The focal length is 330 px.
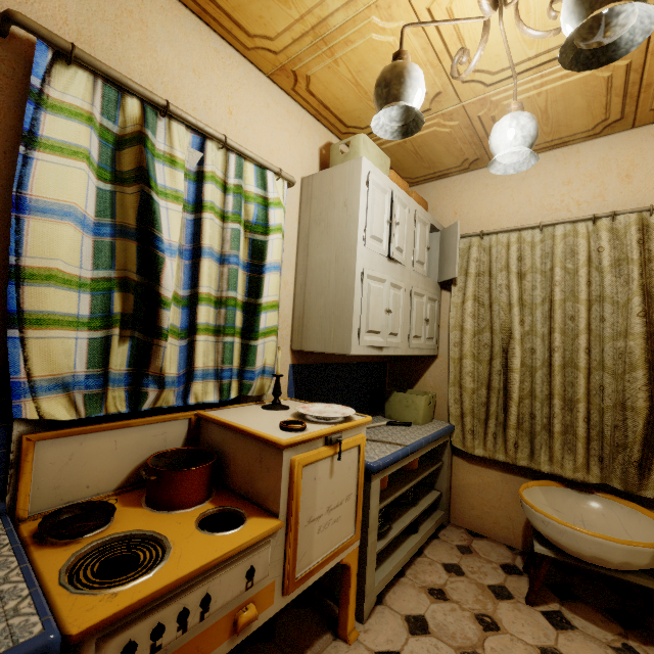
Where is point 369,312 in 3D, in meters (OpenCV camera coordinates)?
(0.25, -0.09, 1.89)

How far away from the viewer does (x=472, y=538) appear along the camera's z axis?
2.47 metres

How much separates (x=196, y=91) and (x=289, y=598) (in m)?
2.23

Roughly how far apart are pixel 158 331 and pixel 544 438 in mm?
2464

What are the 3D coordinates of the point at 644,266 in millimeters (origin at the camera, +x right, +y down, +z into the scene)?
(1878, -360, 1936)

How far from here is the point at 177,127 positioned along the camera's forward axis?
1420mm

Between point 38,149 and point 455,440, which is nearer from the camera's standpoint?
point 38,149

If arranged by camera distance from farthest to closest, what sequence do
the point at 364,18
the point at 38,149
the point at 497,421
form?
the point at 497,421, the point at 364,18, the point at 38,149

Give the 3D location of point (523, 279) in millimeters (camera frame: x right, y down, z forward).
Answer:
(1415, -342, 2352)

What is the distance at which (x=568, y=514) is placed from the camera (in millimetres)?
2080

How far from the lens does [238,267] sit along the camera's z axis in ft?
5.52

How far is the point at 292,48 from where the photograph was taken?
170cm

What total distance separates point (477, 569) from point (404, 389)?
1311mm

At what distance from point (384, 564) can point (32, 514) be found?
68.5 inches

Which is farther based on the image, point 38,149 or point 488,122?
point 488,122

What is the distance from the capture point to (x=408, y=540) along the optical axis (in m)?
2.17

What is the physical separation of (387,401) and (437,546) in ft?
3.50

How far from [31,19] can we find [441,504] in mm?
3375

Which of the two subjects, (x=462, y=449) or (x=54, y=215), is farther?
(x=462, y=449)

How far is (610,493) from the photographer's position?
82.0 inches

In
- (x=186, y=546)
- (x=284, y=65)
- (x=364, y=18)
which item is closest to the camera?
(x=186, y=546)

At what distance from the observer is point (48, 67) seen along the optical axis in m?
1.08

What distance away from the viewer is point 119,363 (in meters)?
1.30
